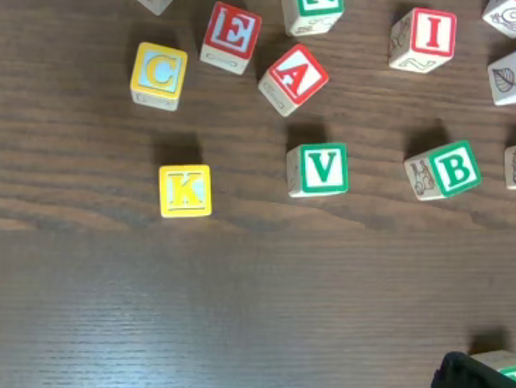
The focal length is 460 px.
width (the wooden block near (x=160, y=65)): 3.0 centimetres.
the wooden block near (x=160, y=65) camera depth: 27.4 centimetres.
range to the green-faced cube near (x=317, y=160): 28.3 centimetres.
